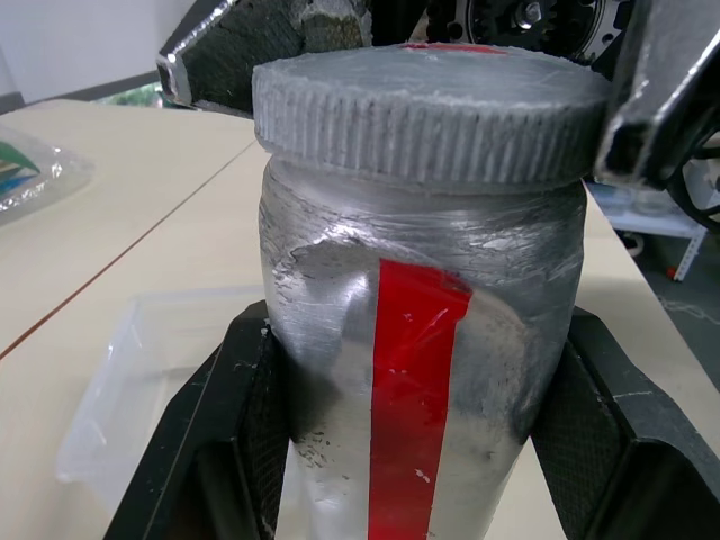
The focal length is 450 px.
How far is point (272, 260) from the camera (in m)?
0.065
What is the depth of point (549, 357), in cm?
6.6
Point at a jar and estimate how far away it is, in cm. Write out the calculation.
Location: (422, 370)
Opposite edges: (266, 292), (575, 292)
Size in the image = 575 - 266 = 309 px
True size ~ 4.6 cm
Depth = focal length * true size / size in the image = 450 * 4.6 / 309 = 6.7 cm
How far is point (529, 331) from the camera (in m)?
0.061
